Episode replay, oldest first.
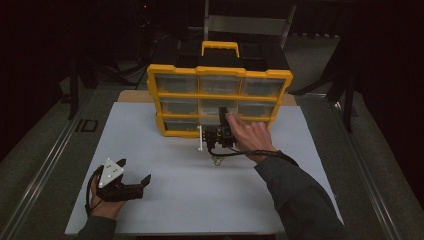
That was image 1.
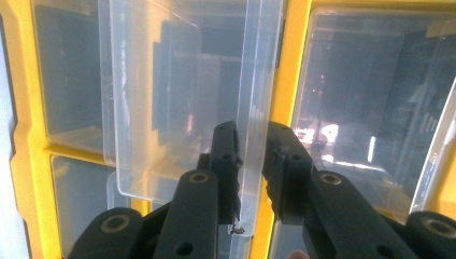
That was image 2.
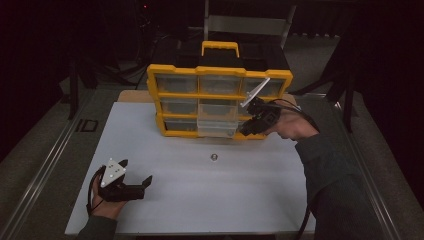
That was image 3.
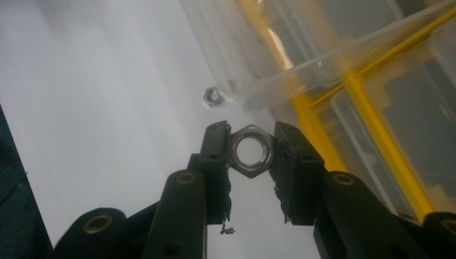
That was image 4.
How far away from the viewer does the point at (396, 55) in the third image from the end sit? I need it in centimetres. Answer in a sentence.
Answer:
That's 17.9 cm.
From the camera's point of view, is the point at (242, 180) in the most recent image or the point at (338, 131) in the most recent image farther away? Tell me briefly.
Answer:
Probably the point at (242, 180) in the most recent image.
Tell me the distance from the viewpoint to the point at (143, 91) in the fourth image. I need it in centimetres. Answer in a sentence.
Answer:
I'd estimate 29.3 cm.
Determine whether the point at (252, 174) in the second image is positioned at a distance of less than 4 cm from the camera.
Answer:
Nope.
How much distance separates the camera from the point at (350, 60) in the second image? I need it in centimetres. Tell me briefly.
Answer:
Maybe 18.8 cm.
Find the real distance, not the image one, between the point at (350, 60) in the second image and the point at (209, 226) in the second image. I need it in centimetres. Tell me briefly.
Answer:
Estimated: 18.6 cm.
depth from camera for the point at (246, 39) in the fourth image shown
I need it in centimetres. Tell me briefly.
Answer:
About 30.2 cm from the camera.
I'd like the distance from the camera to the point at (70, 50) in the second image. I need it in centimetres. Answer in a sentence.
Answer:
I'd say 17.0 cm.
